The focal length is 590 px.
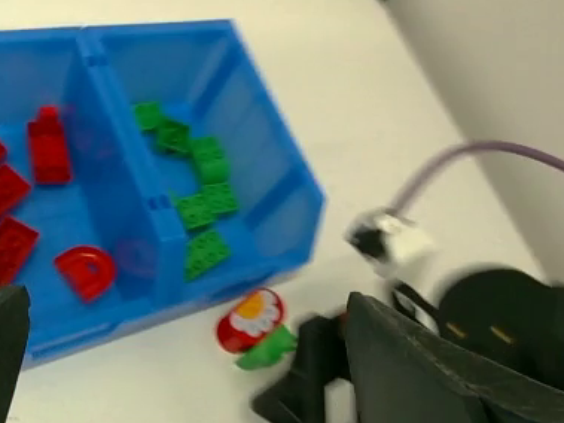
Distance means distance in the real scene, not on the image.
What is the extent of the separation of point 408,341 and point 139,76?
0.492m

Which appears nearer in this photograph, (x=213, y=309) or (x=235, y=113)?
(x=213, y=309)

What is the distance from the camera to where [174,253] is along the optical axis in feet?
1.401

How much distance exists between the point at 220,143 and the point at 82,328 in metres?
0.253

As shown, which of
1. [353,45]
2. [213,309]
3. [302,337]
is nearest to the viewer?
[302,337]

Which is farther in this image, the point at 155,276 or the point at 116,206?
the point at 116,206

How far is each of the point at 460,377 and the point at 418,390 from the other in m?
0.010

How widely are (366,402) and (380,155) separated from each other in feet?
2.098

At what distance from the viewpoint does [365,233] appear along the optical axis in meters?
0.403

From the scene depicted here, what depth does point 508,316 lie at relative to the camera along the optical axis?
0.308 metres

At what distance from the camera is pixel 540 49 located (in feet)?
2.646

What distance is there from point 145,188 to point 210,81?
19.8 cm

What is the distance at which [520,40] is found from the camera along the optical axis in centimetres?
82.5

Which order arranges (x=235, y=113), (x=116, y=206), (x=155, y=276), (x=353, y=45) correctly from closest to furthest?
(x=155, y=276) < (x=116, y=206) < (x=235, y=113) < (x=353, y=45)

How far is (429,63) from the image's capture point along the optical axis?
3.095ft

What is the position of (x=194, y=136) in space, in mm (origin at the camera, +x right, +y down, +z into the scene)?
(-93, -78, 610)

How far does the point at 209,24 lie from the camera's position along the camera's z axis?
21.53 inches

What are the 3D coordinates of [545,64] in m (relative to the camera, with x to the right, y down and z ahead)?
(0.335, -0.187, 0.804)

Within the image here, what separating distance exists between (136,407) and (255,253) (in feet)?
0.631

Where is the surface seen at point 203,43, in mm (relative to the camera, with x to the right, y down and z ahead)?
(-76, -158, 556)

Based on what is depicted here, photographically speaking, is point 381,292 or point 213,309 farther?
point 381,292

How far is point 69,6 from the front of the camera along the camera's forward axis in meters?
0.622

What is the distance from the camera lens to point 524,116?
83.9 centimetres
